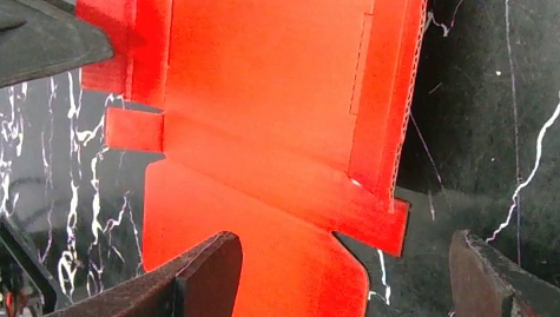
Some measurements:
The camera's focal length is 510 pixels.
is the spot at (540, 1) behind the spot at (458, 156) depth-wise
a: No
b: Yes
a: No
Camera distance of the spot at (542, 14)?
a: 207 mm
b: 85 mm
c: 132 mm
c: 132 mm
Measure the spot at (458, 156) to the spot at (540, 1), straight line.
a: 26 mm
b: 51 mm
b: 51 mm
How far from the camera would you say the spot at (316, 202) is?
a: 202 mm
b: 497 mm
c: 317 mm
a: 202 mm
